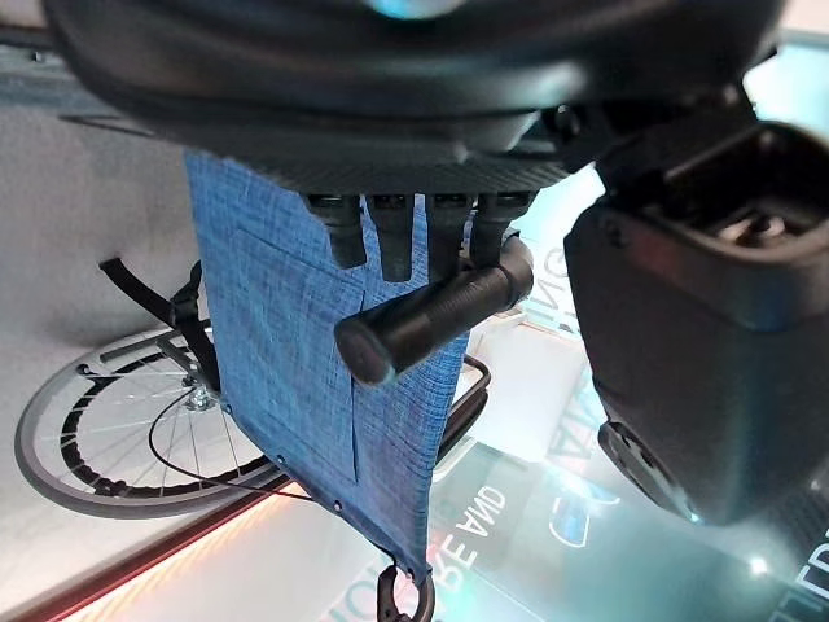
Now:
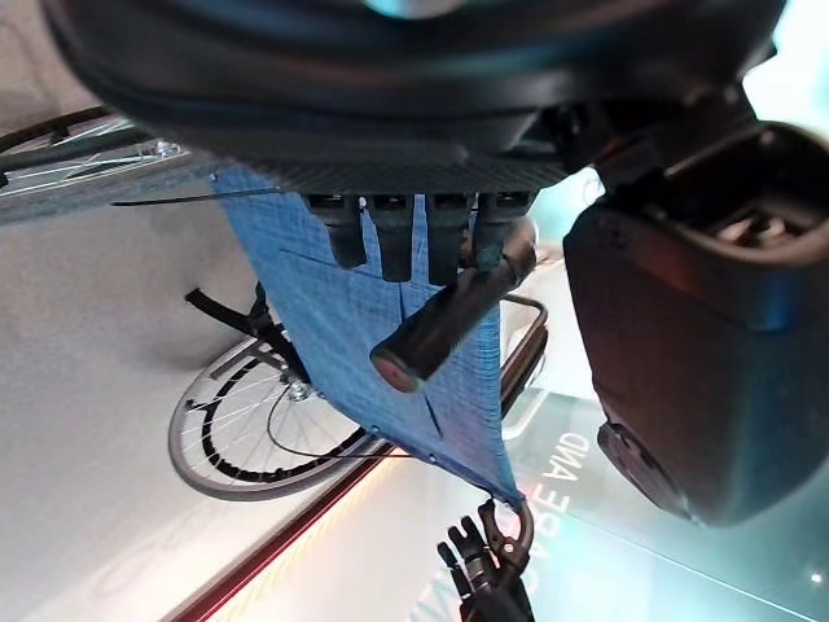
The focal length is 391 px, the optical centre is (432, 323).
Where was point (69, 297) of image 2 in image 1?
out of view
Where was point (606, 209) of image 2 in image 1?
on the gripper
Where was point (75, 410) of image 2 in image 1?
out of view
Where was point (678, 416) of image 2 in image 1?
on the gripper
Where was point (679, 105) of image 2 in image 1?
on the gripper
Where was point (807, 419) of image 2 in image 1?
on the gripper
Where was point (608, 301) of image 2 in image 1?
on the gripper
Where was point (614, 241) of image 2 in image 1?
on the gripper
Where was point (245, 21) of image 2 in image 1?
on the gripper
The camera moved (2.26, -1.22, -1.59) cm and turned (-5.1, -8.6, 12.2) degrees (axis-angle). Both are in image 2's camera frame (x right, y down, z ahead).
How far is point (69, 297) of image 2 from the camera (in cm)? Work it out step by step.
Same point in image 1: out of view, so can't triangulate
Depth: about 64.1 cm
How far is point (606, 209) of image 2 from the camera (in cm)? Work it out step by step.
Same point in image 1: it moves with the camera, so can't triangulate
Depth: about 6.7 cm
